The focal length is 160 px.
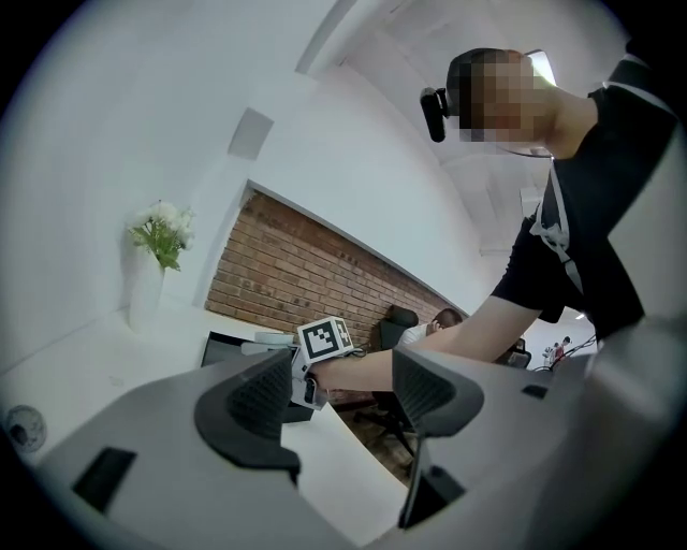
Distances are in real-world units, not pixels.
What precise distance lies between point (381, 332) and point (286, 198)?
1.17 metres

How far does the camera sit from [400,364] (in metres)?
0.08

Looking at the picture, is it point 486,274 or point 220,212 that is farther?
point 486,274

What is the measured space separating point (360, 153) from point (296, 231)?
2.452 feet

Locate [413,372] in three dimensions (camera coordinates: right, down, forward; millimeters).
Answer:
(35, 49, 70)

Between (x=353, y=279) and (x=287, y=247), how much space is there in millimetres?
540

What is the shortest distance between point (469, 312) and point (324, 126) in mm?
3470

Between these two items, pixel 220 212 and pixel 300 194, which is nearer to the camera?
pixel 220 212

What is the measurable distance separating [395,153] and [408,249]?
0.90 metres

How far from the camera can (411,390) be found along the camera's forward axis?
0.07 m

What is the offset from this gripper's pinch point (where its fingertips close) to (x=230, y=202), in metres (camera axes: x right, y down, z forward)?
(-0.506, -0.367, 0.489)

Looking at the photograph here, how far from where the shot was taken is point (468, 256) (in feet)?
7.67

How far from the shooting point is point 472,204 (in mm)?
2153

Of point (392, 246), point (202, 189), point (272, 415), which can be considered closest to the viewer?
point (272, 415)

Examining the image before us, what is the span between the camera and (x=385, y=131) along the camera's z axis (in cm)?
116.7

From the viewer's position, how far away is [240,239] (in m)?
0.80

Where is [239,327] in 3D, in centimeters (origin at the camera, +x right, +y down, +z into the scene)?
(-44.6, 23.2, 61.5)

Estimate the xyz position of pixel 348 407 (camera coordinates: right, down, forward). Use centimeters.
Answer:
(4.8, 123.4, 124.3)

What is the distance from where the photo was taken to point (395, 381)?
3.40 inches

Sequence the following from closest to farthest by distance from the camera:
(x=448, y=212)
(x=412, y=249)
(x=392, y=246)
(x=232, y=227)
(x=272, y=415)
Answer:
(x=272, y=415) < (x=232, y=227) < (x=392, y=246) < (x=412, y=249) < (x=448, y=212)

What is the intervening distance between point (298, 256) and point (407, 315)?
1.07m

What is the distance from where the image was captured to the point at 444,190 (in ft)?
5.86

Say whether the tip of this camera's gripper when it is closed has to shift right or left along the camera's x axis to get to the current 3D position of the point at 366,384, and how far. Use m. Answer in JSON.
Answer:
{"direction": "right", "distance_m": 0.029}

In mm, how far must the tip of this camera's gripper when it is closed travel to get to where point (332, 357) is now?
156

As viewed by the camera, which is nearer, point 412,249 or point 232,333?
point 232,333

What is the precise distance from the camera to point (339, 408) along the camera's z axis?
1190mm

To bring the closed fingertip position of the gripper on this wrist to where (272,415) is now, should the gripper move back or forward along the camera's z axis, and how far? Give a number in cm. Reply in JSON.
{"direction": "back", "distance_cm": 4.5}
